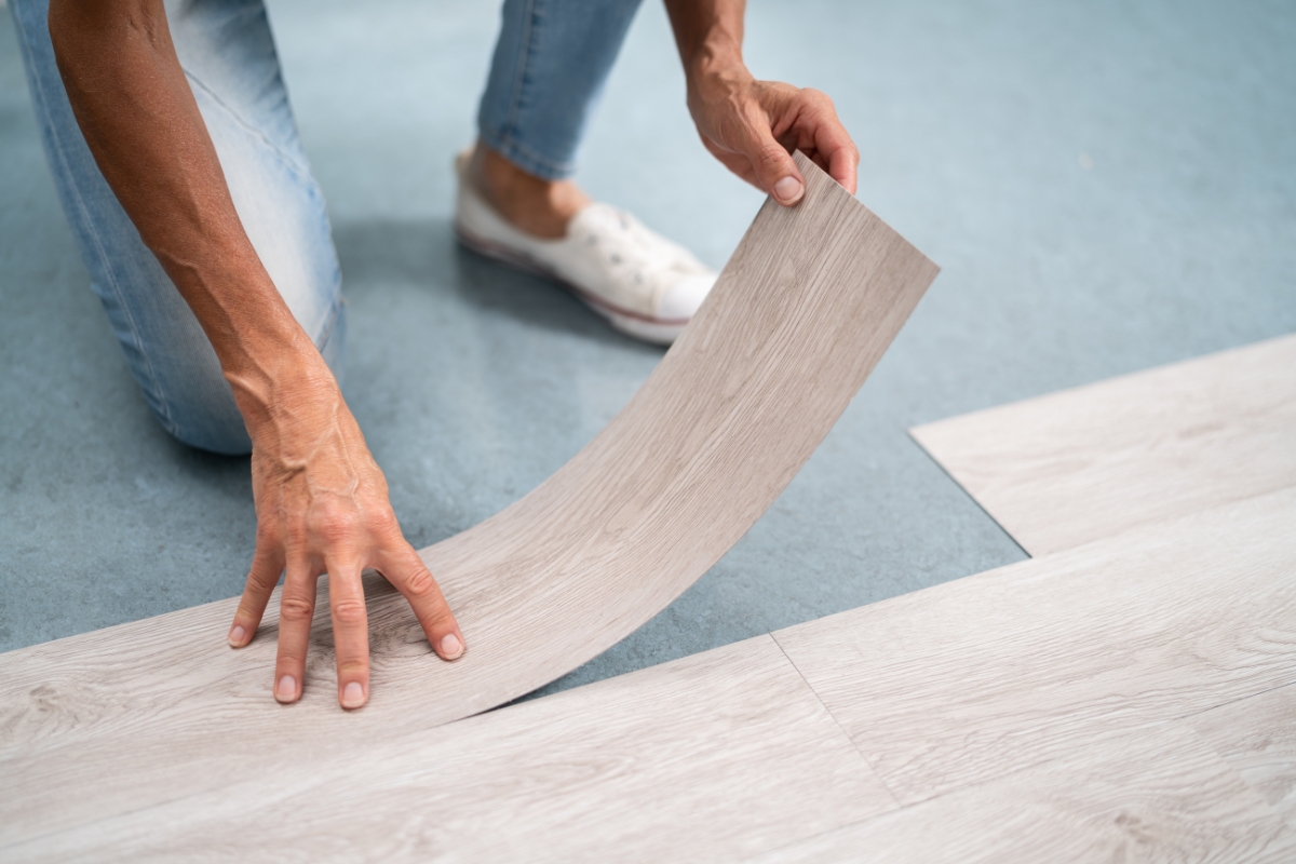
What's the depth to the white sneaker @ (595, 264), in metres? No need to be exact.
approx. 1.11 m
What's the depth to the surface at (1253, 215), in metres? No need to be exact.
approx. 1.29 m
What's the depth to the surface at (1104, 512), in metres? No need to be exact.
approx. 0.92 m
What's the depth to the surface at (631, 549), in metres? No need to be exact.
approx. 0.82 m
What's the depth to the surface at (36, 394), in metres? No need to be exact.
approx. 1.01 m
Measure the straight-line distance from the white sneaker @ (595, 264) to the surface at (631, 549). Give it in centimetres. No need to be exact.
approx. 37 cm
